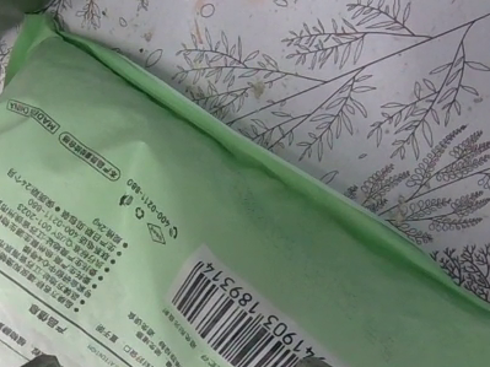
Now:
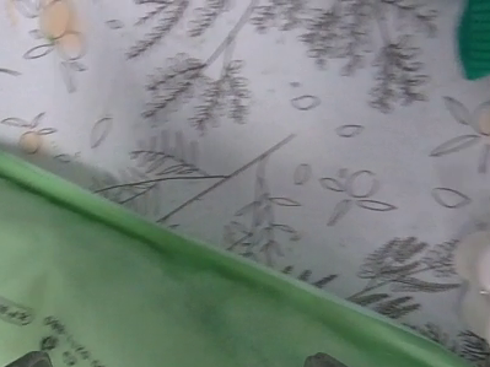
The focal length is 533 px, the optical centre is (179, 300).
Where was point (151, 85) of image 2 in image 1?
out of view
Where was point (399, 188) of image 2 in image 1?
out of view
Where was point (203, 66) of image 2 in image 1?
out of view
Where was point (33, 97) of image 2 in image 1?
out of view
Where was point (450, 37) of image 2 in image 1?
out of view
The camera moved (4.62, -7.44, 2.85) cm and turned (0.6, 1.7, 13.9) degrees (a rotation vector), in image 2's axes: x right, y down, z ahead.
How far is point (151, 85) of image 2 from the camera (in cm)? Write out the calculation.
Same point in image 1: out of view, so can't triangulate
Depth ≈ 16.9 cm
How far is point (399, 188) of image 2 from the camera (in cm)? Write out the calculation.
Same point in image 1: out of view, so can't triangulate
Depth ≈ 15.1 cm
